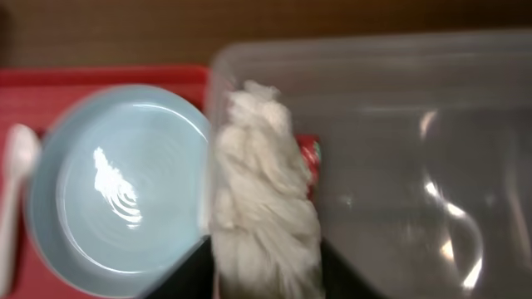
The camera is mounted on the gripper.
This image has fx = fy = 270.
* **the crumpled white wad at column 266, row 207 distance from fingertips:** 2.1 cm
